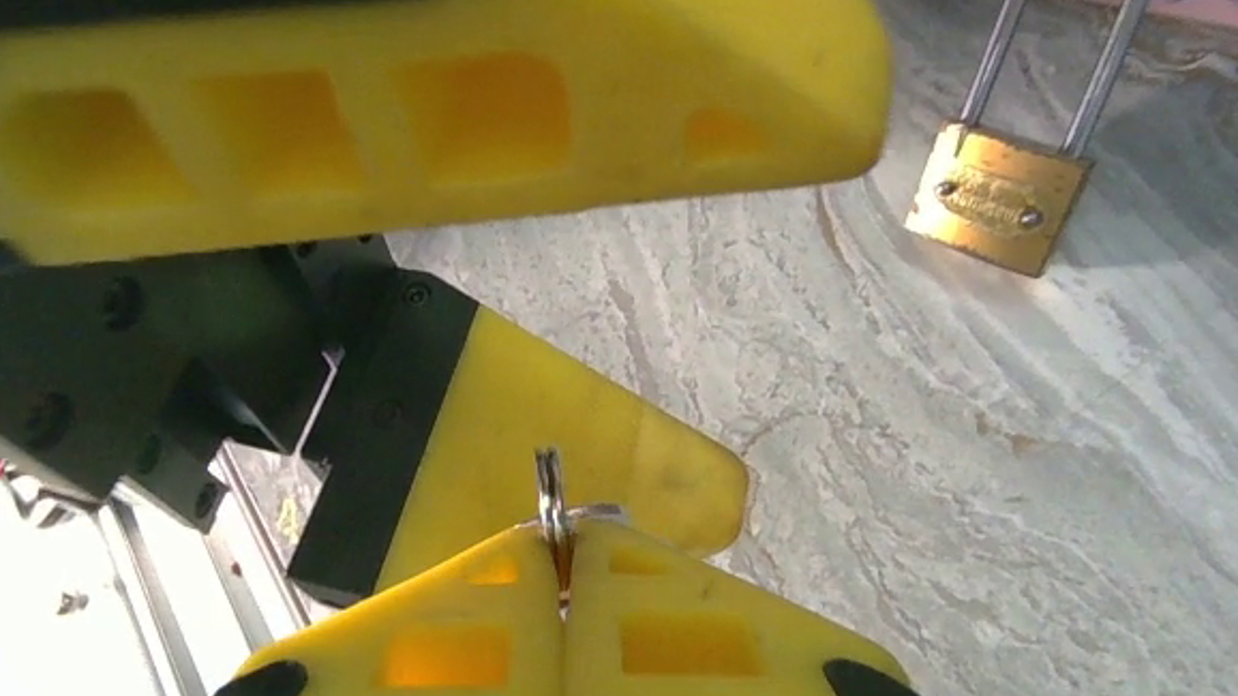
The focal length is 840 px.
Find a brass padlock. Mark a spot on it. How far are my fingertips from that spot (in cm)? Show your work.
Where the fingertips would meet: at (564, 570), depth ≈ 9.3 cm
Brass padlock: at (997, 193), depth ≈ 17.3 cm
Forward = object depth - fingertip depth = 17.3 - 9.3 = 8.0 cm
Right of the fingertips ≈ 9.1 cm
Down from the fingertips ≈ -4.8 cm
Distance = √(forward² + right² + down²) = √(8.0² + 9.1² + (-4.8)²) = 13.0 cm
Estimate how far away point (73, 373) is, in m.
0.09
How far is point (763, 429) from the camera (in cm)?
19.8
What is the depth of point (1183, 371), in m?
0.16
